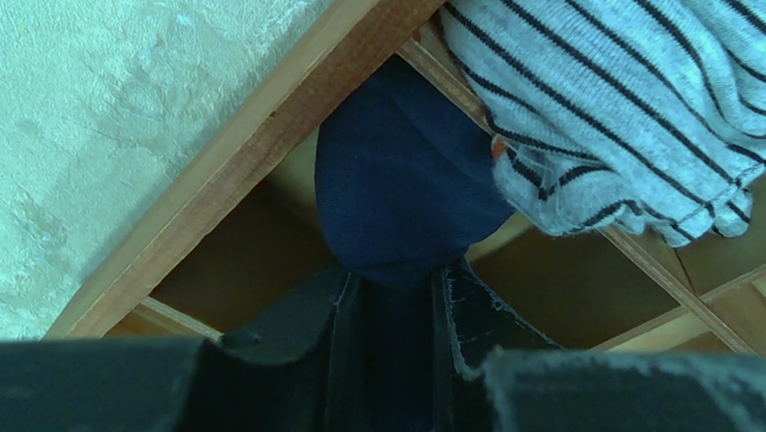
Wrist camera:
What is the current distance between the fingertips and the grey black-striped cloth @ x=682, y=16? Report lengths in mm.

98mm.

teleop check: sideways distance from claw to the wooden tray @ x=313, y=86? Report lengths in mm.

10mm to the left.

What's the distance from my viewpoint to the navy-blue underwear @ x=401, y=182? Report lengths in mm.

97mm.

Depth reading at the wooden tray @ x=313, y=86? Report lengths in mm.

77mm.

